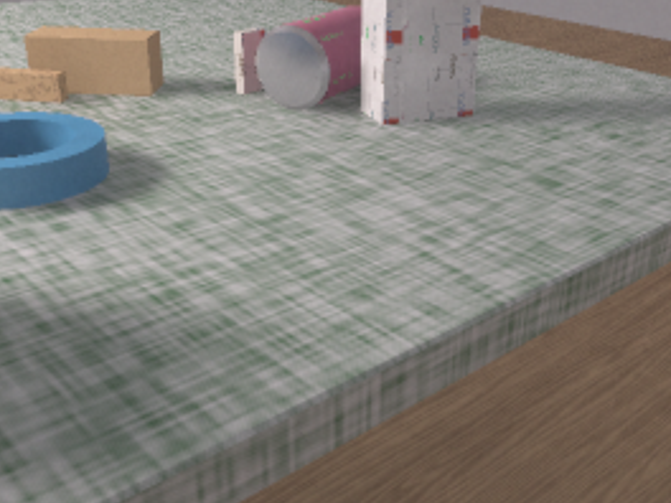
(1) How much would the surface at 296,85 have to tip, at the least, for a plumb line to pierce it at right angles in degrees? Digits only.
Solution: 90
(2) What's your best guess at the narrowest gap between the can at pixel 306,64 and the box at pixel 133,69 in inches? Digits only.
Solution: 3.5
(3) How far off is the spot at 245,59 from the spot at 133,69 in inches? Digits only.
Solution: 3.5
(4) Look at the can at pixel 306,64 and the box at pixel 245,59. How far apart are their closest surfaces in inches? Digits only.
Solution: 0.7
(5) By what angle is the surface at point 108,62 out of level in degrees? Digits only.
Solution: 90
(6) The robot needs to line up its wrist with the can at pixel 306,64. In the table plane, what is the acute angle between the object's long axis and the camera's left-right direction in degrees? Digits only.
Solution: 62
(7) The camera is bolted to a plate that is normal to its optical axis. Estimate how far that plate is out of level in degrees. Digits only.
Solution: 64
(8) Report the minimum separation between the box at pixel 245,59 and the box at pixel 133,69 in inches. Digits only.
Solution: 2.6
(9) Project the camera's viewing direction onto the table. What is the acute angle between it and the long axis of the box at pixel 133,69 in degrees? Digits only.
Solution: 87
